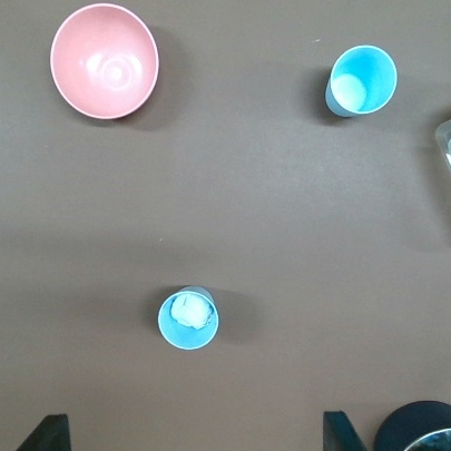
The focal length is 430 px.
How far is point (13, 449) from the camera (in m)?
0.67
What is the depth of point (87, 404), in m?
0.65
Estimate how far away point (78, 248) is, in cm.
61.7
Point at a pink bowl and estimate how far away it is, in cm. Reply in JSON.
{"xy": [104, 50], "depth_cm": 56.4}
